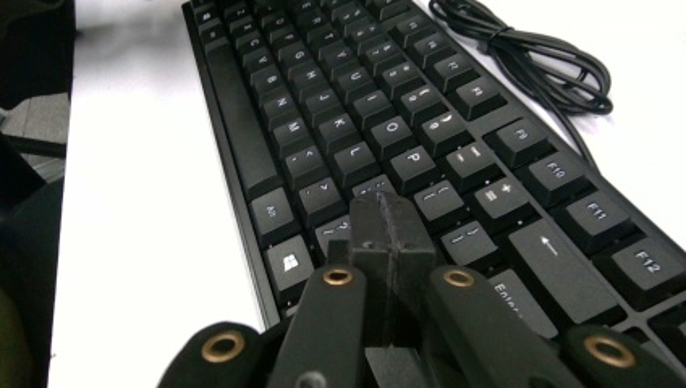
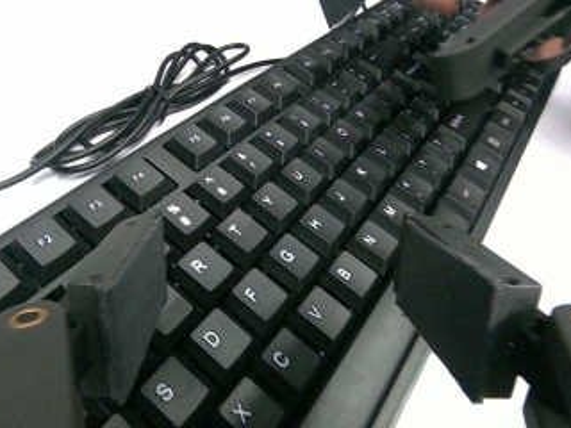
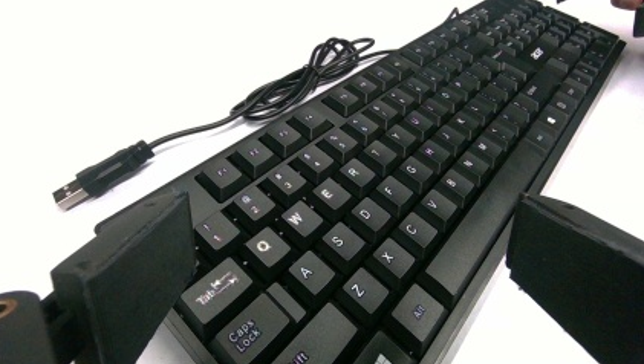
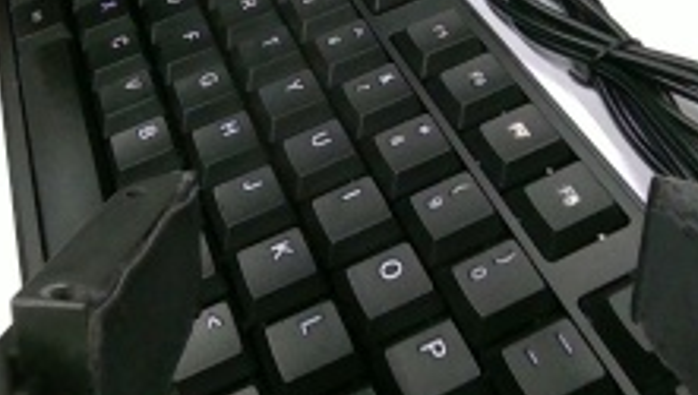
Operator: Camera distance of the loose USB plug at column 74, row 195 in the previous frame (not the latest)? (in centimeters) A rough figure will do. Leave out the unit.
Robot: 15
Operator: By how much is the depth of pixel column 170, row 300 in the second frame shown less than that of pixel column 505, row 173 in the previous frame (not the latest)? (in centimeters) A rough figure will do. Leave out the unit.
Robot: 6
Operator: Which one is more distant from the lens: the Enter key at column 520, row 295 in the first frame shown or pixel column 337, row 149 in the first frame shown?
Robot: pixel column 337, row 149 in the first frame shown
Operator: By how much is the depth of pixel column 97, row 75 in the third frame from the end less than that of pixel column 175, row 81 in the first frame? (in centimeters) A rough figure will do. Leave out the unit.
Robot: 3
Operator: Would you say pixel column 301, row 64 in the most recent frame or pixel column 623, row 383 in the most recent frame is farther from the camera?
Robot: pixel column 301, row 64 in the most recent frame
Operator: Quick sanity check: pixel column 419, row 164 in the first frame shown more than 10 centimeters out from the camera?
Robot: yes
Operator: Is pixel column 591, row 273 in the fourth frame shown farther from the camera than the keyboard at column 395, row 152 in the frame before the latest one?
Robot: no
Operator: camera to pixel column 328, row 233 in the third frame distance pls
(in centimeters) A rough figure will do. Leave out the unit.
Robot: 14
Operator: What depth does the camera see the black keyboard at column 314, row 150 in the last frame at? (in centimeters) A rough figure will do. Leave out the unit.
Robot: 16
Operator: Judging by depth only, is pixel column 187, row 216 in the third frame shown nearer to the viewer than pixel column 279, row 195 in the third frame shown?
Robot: yes
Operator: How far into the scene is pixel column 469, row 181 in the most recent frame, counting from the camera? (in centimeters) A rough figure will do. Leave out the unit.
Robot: 15
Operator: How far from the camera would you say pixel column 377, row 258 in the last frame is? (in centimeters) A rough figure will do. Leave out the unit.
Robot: 14
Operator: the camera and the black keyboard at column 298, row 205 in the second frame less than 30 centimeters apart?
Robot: yes
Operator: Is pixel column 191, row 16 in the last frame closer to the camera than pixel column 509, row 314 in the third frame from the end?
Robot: no
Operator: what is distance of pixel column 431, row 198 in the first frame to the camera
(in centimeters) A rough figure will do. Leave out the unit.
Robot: 13
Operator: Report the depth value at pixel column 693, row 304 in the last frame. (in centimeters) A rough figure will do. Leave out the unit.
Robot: 8
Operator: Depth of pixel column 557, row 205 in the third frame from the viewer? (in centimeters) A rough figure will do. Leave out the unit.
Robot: 8
